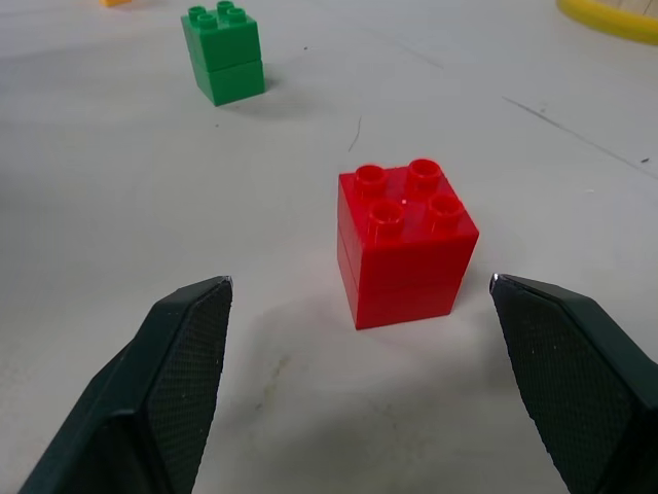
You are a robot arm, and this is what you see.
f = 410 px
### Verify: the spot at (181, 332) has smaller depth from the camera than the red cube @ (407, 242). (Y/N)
Y

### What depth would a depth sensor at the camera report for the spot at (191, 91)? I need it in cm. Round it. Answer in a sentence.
It's roughly 22 centimeters from the lens.

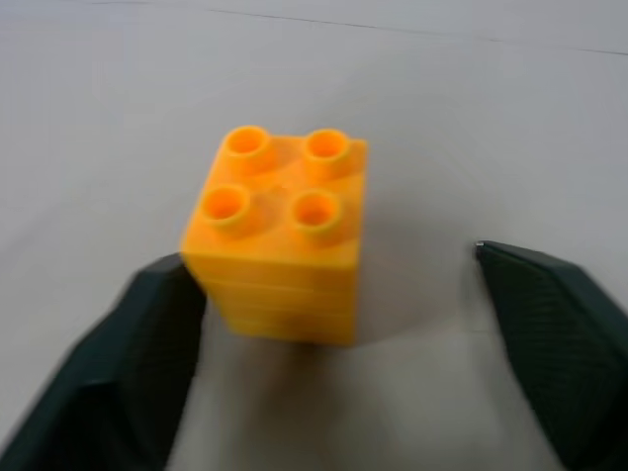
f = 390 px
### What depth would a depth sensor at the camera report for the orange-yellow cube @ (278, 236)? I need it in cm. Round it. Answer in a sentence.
It's roughly 7 centimeters from the lens.

